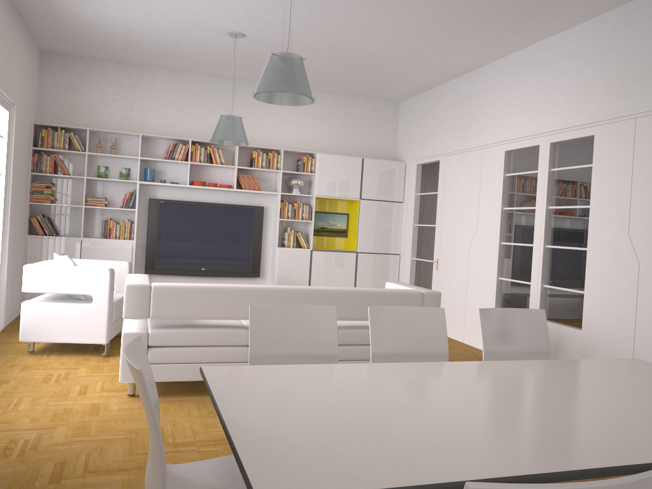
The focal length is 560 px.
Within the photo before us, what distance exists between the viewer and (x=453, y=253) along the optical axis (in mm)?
7509

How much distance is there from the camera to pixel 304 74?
3970mm

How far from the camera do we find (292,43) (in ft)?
21.9

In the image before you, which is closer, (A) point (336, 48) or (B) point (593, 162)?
(B) point (593, 162)

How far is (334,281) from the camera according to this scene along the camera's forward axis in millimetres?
8661

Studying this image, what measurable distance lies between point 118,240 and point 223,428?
6473 millimetres

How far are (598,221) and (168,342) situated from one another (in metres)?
3.91

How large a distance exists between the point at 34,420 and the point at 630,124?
5.16 metres

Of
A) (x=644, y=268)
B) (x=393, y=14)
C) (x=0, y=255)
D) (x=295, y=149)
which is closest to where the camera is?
(x=644, y=268)

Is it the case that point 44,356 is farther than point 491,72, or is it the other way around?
point 491,72

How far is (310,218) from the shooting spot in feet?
28.1

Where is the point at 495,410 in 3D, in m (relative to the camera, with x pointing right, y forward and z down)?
(0.61, 2.04, 0.64)

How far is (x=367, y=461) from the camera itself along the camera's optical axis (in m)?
1.52

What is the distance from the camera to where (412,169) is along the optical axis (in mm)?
8774

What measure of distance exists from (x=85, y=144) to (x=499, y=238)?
561 cm

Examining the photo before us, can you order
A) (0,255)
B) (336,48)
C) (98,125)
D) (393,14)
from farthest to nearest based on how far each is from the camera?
(98,125)
(336,48)
(0,255)
(393,14)

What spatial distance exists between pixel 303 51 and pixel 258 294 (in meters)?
3.73

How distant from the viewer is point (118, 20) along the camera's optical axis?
6.26 meters

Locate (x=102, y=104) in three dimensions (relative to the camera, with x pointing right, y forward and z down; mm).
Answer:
(-3136, 7909, -1792)

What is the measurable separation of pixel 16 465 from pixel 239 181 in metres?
5.67

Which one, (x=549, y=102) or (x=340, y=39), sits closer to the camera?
(x=549, y=102)

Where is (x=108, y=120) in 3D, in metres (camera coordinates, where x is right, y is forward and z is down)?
(-3.06, 7.94, -1.58)

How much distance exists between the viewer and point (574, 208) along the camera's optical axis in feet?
18.2
